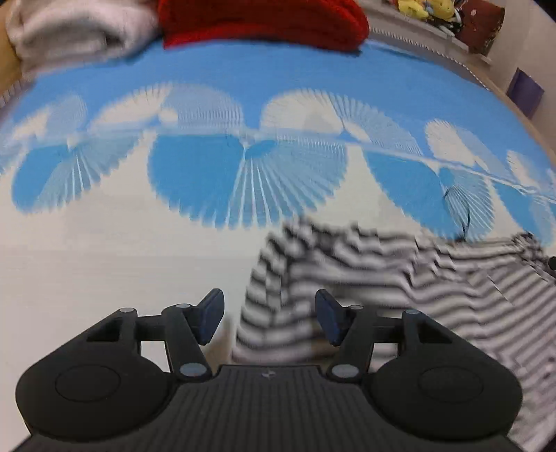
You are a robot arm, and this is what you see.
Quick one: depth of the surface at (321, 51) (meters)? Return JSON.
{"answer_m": 0.559}
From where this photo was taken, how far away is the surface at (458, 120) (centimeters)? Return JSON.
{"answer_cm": 46.4}
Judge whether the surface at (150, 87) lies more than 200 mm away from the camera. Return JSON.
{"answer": true}
